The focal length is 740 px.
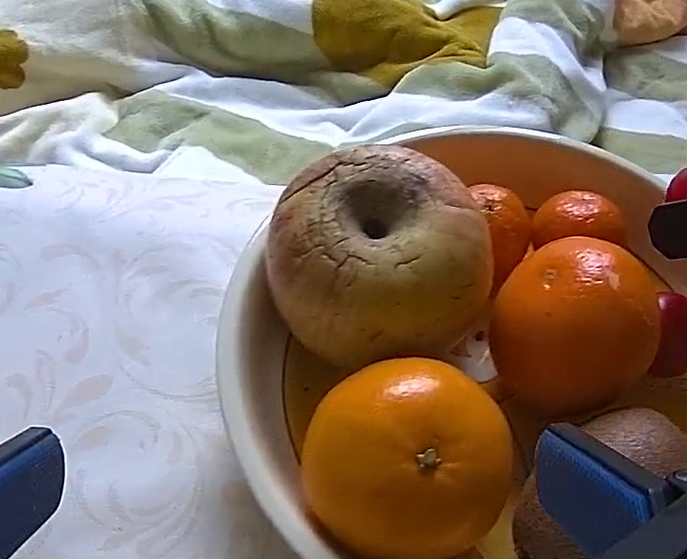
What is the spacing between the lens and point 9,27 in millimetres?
610

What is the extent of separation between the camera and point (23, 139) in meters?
0.583

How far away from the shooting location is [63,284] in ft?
0.900

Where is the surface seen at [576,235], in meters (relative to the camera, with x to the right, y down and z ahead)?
(0.083, -0.015, 0.254)

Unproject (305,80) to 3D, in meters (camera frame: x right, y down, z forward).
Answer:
(-0.032, -0.176, 0.640)

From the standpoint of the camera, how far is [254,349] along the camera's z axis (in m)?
0.227

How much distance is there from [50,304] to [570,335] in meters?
0.188

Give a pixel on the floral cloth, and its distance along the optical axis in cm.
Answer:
(62, 288), 27.2 cm

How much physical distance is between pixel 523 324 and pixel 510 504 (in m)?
0.056

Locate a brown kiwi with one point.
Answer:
[636,446]

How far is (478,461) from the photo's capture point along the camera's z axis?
183mm

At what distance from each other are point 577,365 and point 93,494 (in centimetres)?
15.8

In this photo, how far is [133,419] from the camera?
0.241 m

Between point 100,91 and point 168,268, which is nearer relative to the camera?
point 168,268

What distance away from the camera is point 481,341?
0.847 ft

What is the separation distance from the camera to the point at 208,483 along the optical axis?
229 millimetres

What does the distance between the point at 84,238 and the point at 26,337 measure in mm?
50

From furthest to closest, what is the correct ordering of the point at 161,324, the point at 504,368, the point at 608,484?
the point at 161,324
the point at 504,368
the point at 608,484

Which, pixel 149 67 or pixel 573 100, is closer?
pixel 573 100
